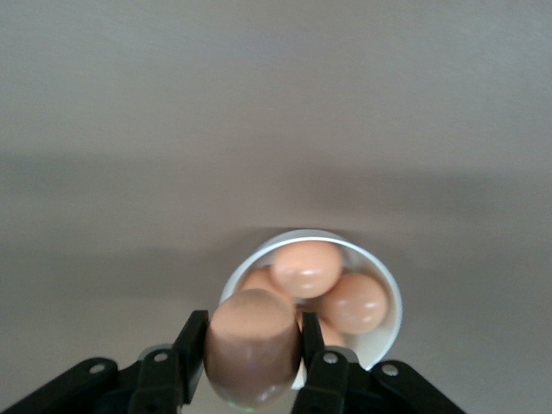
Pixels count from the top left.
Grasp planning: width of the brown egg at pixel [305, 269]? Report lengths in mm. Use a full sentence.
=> The brown egg at pixel [305, 269] measures 47 mm across.
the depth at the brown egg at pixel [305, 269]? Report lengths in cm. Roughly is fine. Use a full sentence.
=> From the lens, the brown egg at pixel [305, 269] is about 21 cm away.
